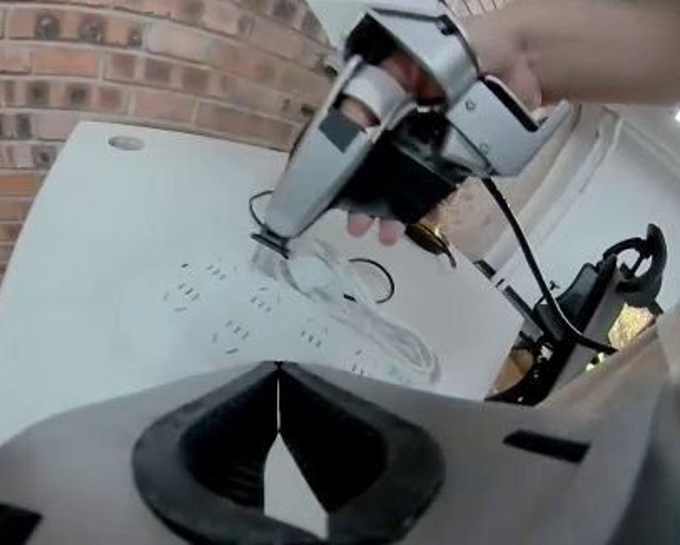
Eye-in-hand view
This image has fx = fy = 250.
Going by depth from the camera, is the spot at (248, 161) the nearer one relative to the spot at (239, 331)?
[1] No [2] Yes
1
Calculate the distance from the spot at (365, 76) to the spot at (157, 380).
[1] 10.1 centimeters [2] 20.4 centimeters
2
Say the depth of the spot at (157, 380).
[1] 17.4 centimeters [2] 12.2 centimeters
2
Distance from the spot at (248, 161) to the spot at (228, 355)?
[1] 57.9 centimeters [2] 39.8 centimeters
2
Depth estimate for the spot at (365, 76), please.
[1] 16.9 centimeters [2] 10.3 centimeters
2
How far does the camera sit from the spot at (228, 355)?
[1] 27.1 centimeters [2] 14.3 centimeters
2
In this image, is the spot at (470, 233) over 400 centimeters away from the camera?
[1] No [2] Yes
1
